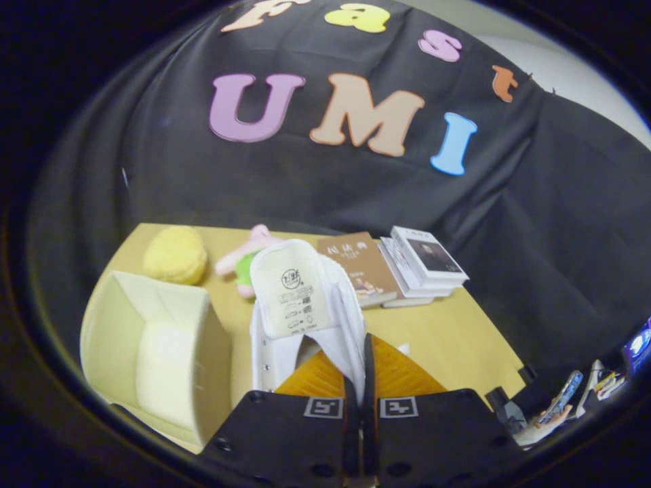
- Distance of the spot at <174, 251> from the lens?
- 415mm
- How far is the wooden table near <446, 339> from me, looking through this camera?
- 466mm
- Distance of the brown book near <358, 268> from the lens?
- 577mm
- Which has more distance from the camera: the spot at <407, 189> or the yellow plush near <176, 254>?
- The spot at <407, 189>
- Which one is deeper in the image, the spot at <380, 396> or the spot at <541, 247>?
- The spot at <541, 247>
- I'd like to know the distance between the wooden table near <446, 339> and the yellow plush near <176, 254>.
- 695mm
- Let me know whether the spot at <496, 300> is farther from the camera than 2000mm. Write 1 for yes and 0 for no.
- 0
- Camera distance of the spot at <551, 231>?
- 583mm
